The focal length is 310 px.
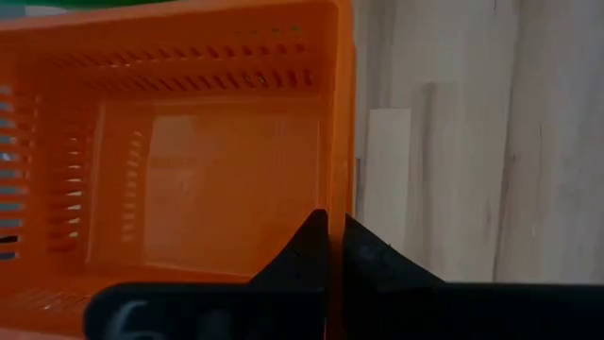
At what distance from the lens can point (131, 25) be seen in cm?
11.7

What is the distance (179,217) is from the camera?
16.6 centimetres

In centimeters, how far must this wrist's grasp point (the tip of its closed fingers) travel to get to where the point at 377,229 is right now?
23.4

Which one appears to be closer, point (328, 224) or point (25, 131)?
point (328, 224)

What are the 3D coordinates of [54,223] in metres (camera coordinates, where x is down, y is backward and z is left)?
(0.028, -0.167, 0.138)

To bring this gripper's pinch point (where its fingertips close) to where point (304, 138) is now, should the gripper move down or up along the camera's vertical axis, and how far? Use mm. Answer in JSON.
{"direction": "up", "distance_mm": 37}

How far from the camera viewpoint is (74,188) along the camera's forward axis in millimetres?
175

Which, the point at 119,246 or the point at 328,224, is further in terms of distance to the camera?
the point at 119,246

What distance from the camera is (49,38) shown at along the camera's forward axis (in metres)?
0.13

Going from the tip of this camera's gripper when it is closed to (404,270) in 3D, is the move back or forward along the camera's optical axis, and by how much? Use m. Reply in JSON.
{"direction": "back", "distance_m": 0.045}

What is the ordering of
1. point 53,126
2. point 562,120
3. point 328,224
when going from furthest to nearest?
point 562,120, point 53,126, point 328,224

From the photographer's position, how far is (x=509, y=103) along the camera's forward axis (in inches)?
11.68

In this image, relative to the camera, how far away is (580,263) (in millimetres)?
308

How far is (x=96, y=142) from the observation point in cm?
18.2

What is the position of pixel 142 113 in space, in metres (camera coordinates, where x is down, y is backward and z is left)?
(-0.035, -0.180, 0.095)

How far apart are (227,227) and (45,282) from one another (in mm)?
101

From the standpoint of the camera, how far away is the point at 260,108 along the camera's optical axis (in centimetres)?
16.9

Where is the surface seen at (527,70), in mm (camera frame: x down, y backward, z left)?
(-99, -291, -215)

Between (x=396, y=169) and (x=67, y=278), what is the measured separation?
280 mm

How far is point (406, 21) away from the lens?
0.30 m

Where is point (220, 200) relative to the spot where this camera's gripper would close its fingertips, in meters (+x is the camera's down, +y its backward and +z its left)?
(-0.004, -0.054, 0.055)

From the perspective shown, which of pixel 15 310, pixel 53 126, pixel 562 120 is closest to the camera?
pixel 15 310

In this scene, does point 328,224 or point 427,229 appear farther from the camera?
point 427,229

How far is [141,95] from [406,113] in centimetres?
24.0

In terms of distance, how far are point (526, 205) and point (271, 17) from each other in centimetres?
32.1

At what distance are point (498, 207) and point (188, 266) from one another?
0.987 ft

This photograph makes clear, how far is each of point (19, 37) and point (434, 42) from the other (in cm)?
31.0
